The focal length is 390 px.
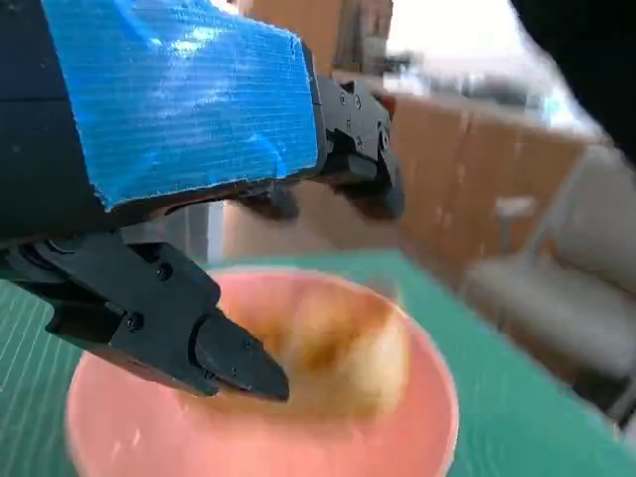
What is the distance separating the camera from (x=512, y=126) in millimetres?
1683

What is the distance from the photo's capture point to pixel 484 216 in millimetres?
1824

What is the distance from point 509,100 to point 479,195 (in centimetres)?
51.8

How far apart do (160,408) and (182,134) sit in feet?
0.70

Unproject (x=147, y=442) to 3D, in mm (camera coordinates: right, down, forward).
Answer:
(-88, 105, 200)

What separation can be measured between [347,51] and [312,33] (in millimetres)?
313

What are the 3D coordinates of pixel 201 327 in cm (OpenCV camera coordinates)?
(-2.6, 2.0, 8.9)

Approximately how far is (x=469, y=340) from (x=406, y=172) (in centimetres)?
201.0

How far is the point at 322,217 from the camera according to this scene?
2.42 metres

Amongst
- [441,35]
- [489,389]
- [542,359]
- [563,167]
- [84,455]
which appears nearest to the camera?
[84,455]

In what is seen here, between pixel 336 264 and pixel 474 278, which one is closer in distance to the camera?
pixel 336 264

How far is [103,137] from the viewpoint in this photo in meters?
0.05

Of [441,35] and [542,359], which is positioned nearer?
[542,359]

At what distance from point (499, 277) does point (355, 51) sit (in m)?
2.36

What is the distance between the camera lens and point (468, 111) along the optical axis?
1.89m

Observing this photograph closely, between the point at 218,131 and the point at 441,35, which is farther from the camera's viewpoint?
the point at 441,35

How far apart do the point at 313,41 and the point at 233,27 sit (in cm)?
331.3

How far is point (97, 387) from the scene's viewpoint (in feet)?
0.60

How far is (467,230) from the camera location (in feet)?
6.29

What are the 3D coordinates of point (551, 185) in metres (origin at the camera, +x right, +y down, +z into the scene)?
(0.932, -0.221, 1.538)

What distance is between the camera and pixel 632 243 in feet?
3.86

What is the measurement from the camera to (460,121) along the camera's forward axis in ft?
6.36

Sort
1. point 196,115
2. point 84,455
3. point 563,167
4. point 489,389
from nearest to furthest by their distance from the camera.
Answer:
point 196,115
point 84,455
point 489,389
point 563,167
